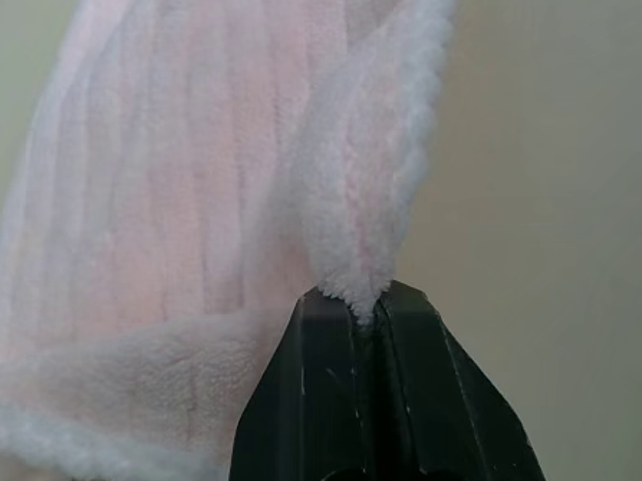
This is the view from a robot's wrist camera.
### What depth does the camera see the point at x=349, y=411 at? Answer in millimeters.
63 mm

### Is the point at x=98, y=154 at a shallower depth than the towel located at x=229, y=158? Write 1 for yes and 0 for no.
0

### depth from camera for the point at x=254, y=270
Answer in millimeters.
117 mm

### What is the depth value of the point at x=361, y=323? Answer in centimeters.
7.8 cm

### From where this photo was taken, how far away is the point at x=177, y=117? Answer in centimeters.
15.4 cm

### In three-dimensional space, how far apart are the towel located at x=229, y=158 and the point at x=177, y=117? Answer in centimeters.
2.6 cm

